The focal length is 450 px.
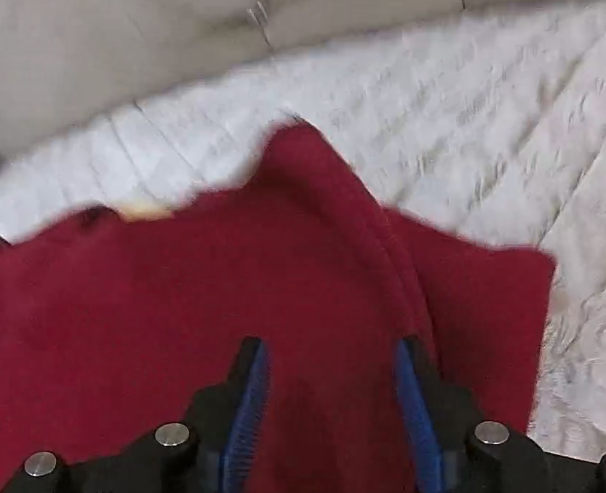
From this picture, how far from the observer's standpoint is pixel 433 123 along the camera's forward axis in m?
0.205

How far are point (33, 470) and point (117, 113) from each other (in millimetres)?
400

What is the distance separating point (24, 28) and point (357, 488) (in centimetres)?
49.2

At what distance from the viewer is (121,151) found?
33.9 cm

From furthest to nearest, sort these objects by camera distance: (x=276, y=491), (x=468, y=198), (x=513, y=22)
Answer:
(x=513, y=22) → (x=468, y=198) → (x=276, y=491)

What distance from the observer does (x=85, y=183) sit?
1.102 feet

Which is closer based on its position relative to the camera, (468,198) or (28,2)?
(468,198)

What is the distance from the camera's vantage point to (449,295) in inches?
5.26

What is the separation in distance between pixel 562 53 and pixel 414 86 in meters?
0.087

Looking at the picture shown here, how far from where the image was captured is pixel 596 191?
5.76 inches

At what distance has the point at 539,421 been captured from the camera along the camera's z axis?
115 millimetres

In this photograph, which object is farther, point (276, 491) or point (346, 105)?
point (346, 105)

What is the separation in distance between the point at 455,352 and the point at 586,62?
0.175 metres

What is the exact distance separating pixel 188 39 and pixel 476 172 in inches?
10.34

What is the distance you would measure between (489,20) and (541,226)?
178 millimetres

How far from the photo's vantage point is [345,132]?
0.749 ft

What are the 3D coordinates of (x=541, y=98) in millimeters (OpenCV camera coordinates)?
(113, -71, 184)

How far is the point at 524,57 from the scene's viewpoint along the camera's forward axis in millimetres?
206

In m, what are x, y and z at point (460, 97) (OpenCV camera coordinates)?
(0.079, -0.075, 0.208)

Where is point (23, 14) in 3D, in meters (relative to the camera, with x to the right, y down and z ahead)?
(-0.291, -0.232, 0.347)

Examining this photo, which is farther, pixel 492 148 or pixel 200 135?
pixel 200 135

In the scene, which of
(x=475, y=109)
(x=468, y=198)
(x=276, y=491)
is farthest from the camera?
(x=475, y=109)

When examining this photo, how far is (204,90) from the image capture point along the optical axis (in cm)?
33.9
